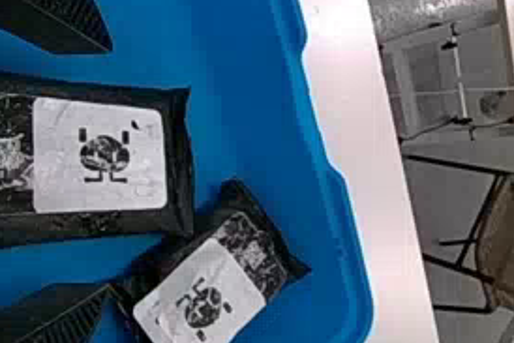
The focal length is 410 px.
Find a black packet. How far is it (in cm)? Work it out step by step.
Position in the image: (60, 156)
Opposite edges: (57, 81), (57, 240)
Size in the image = 240 − 81 = 159 px
True size ≈ 7.8 cm
Distance = focal length × true size / size in the image = 410 × 7.8 / 159 = 20.1 cm
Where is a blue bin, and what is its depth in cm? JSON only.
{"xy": [199, 2], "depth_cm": 26.0}
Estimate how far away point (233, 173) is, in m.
0.297
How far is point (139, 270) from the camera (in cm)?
24.7
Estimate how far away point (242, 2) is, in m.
0.243
